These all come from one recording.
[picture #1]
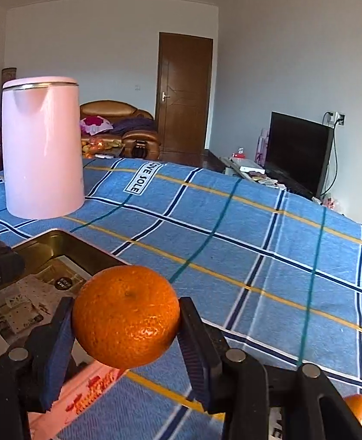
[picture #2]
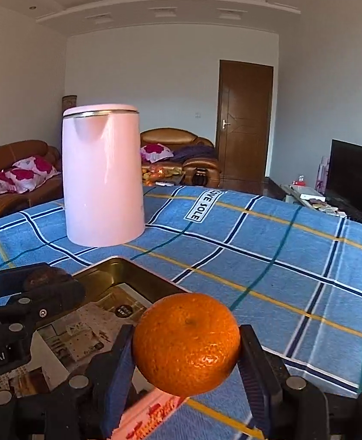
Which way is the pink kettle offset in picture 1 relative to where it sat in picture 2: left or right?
left
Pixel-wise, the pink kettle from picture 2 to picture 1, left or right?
left
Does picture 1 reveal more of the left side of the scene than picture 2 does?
no
